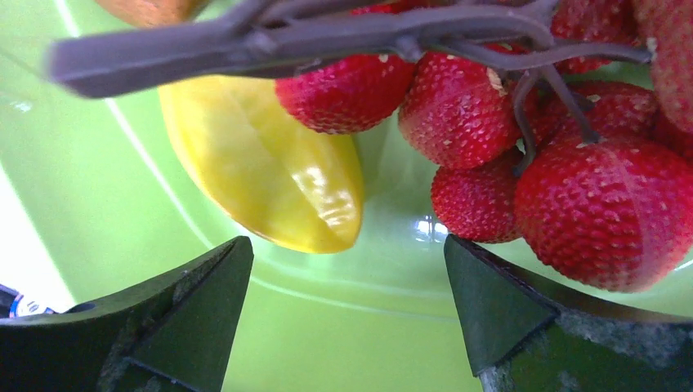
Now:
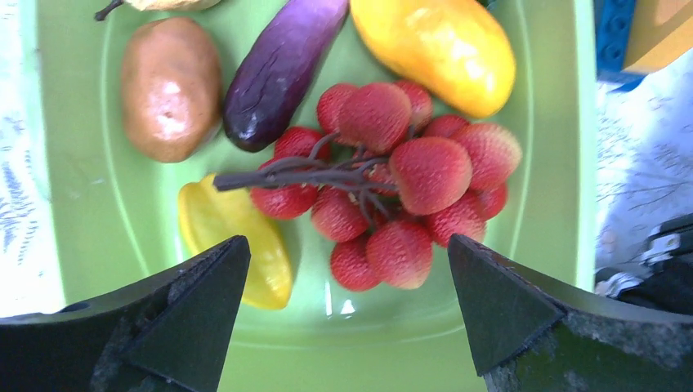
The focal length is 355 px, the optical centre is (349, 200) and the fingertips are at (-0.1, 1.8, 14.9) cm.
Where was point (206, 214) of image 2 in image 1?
[216, 129]
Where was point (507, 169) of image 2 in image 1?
out of view
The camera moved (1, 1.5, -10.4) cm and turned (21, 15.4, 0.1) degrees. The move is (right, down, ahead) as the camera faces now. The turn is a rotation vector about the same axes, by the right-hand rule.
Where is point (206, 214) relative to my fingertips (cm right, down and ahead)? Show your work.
Same point in image 1: (216, 129)
Lens distortion: small
With the camera's turn undone = (216, 129) rotated by (-21, -15.4, -0.1) degrees = (92, 261)
Disparity in x = 92 − 206 = -114 px
Pixels from centre = 92 − 349 = -257 px
Depth = (focal length × move right − pixels from centre × move ahead) / disparity = (355 × 1 − (-257) × (-10.4)) / (-114) = (355 − 2672.8) / (-114) = -2317.8 / (-114) = 20.3 cm
Right of the camera = (x − centre x) × depth / focal length = (206 − 349) × 20.3 / 355 = -8.2 cm
Down from the camera = (y − centre y) × depth / focal length = (214 − 200) × 20.3 / 355 = 0.8 cm
From the fingertips = (right, down, depth) − fingertips = (-8.2, 0.8, 20.3) − (-0.1, 1.8, 14.9) = (-8.1, -1.0, 5.4) cm
Between the fingers? no
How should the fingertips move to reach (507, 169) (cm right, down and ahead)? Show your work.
Same point in image 1: out of view, so can't triangulate
Estimated depth ≈ 18.6 cm
Right of the camera = (x − centre x) × depth / focal length = (507 − 349) × 18.6 / 355 = 8.3 cm
Down from the camera = (y − centre y) × depth / focal length = (169 − 200) × 18.6 / 355 = -1.6 cm
From the fingertips = (right, down, depth) − fingertips = (8.3, -1.6, 18.6) − (-0.1, 1.8, 14.9) = (8.4, -3.4, 3.7) cm
Between the fingers? no
